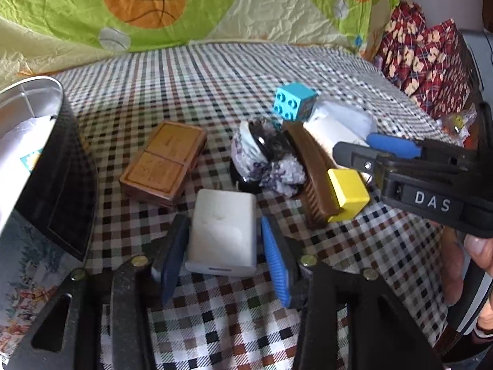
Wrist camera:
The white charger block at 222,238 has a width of 3.5 centimeters.
